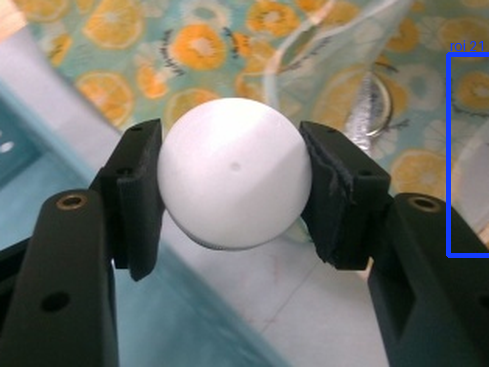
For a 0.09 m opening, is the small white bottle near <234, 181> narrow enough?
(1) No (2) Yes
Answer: 2
